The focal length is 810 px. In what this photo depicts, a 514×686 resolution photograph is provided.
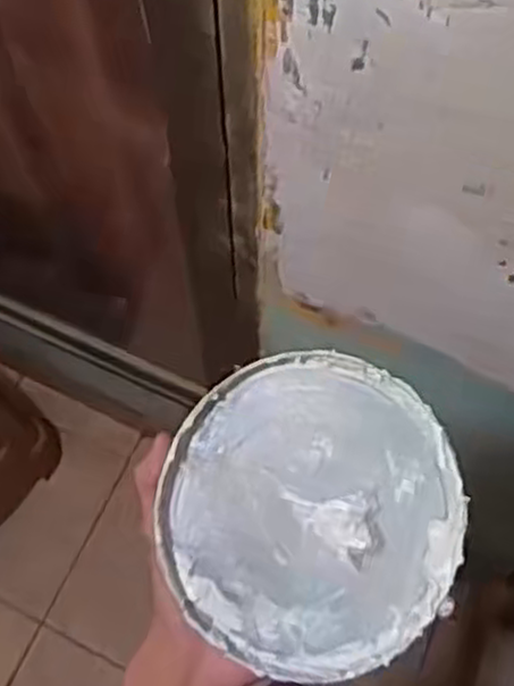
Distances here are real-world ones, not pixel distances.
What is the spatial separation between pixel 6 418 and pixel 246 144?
1.13m

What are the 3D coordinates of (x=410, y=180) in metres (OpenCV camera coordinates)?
(0.133, -0.142, 0.696)

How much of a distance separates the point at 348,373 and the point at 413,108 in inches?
10.85

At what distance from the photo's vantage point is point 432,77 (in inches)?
22.54

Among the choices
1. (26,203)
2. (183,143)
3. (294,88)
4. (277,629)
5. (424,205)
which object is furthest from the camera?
(26,203)

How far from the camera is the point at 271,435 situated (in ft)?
1.41

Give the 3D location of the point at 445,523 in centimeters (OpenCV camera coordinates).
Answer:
(9.4, 8.8, 42.4)

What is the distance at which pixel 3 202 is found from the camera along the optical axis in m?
1.65

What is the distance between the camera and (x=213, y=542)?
42.5cm

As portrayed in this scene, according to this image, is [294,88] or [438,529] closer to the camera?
[438,529]

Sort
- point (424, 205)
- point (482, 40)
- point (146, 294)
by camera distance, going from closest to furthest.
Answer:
point (482, 40), point (424, 205), point (146, 294)

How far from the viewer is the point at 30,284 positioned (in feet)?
6.09

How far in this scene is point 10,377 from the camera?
1972 millimetres

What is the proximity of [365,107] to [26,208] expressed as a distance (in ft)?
3.90

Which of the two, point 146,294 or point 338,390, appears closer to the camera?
point 338,390

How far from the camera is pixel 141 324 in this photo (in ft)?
6.72

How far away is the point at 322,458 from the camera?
0.43m

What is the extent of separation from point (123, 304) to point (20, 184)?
1.501ft

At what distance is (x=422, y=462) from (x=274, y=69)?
0.36m

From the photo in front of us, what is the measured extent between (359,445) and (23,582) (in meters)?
1.61

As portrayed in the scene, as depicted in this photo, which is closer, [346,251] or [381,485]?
[381,485]

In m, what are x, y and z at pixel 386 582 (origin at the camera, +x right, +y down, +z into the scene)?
(0.064, 0.116, 0.423)

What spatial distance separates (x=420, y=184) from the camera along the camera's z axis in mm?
695
